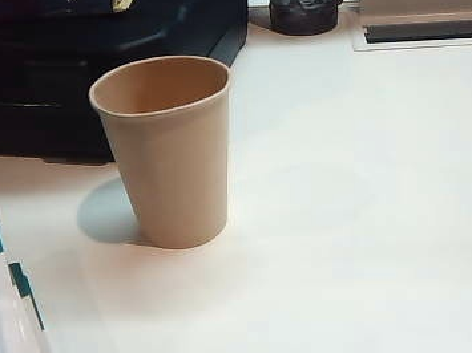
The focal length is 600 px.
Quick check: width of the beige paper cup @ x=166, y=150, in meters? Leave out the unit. 0.062
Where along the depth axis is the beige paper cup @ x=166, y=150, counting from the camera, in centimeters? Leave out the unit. 30.6
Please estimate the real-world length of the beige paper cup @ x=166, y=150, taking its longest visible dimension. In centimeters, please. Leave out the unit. 10.9
